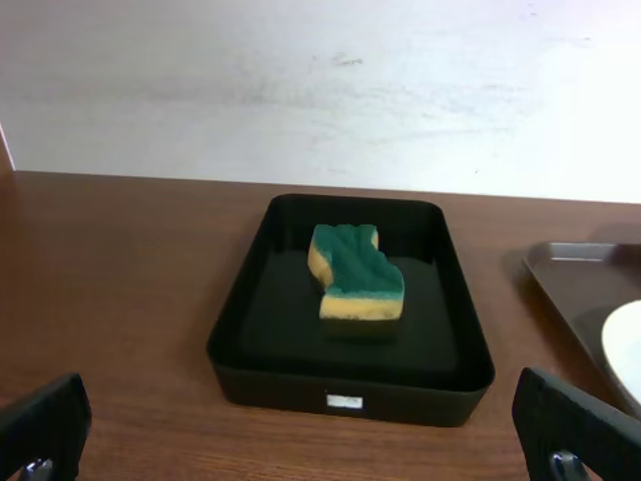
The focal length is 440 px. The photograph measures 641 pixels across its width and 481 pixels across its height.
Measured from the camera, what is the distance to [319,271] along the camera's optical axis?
411mm

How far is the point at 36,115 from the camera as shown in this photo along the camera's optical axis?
24.49 inches

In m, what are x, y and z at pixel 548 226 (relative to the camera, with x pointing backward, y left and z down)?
(-0.529, -0.273, -0.017)

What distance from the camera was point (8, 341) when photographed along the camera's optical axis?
34.1 cm

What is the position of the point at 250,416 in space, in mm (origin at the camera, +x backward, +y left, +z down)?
(-288, 47, 118)

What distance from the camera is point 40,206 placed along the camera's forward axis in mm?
558

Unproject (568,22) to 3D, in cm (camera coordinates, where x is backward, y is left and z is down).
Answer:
(-50.4, -28.4, -25.1)

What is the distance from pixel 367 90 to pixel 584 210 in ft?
1.05

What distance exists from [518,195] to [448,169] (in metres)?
0.11

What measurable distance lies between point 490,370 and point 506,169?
398 millimetres

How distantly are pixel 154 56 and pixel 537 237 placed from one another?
53.1 cm

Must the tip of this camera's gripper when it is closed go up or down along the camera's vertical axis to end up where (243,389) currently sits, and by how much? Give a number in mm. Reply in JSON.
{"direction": "down", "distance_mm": 63}

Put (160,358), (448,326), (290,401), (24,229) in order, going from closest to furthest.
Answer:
(290,401), (160,358), (448,326), (24,229)

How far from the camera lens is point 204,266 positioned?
43.9 centimetres

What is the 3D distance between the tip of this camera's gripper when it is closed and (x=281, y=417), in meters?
0.21

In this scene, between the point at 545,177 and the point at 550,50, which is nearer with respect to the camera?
the point at 550,50

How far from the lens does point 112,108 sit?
1.988ft

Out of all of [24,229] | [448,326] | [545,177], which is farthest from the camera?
[545,177]

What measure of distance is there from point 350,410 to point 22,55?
0.64 metres

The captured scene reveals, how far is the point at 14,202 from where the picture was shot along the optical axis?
0.57 m

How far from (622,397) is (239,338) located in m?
0.28

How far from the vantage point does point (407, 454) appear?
267mm

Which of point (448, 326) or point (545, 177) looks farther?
point (545, 177)

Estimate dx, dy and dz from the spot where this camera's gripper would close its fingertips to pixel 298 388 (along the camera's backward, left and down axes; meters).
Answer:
(-0.176, 0.010, 0.059)

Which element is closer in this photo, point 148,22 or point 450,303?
point 450,303

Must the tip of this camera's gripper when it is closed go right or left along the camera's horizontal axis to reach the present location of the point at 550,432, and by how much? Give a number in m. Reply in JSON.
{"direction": "right", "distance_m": 0.048}

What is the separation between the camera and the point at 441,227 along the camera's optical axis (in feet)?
1.50
